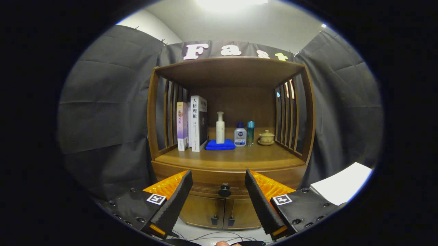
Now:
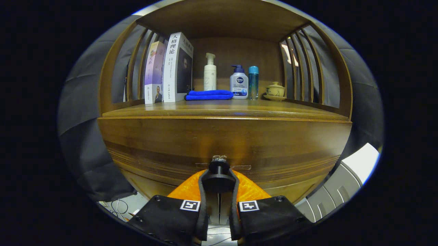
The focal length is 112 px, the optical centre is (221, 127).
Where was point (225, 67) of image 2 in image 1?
[231, 116]
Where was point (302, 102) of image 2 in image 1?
[284, 146]
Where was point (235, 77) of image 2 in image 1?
[237, 132]
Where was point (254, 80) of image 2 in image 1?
[251, 132]
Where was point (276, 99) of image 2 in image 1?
[266, 144]
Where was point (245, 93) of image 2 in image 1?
[244, 142]
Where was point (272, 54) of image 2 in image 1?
[268, 99]
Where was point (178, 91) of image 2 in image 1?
[200, 144]
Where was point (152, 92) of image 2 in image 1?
[183, 144]
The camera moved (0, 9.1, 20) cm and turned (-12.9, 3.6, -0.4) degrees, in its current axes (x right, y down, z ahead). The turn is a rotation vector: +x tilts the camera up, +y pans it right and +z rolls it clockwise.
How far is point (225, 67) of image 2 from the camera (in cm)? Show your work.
Same point in image 1: (231, 116)
Lens distortion: too large to triangulate
Depth by eye ~ 45.0 cm
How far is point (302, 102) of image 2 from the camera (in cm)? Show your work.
Same point in image 1: (284, 146)
Lens distortion: too large to triangulate
Depth by eye ~ 29.9 cm
